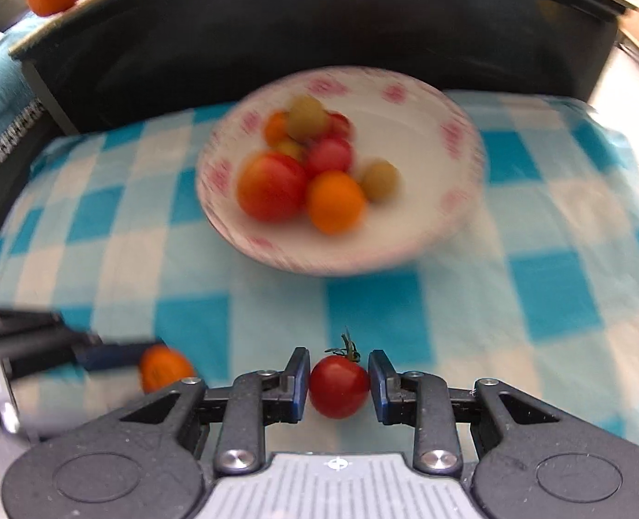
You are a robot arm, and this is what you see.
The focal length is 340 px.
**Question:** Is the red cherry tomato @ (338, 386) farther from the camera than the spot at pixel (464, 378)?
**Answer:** no

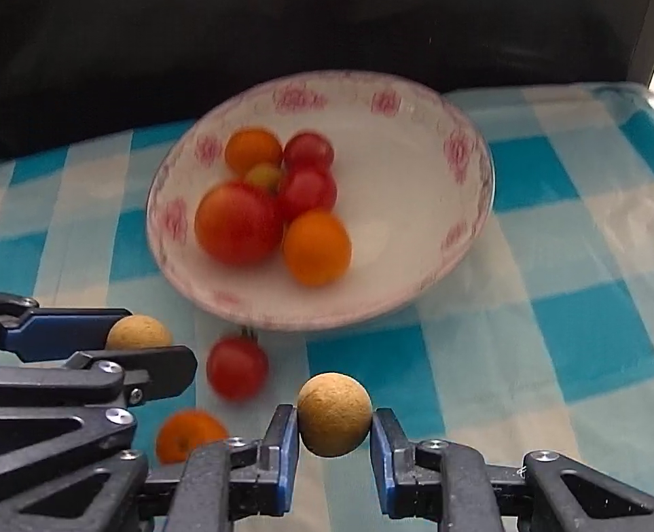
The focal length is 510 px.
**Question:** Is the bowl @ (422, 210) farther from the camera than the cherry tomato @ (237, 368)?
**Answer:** yes

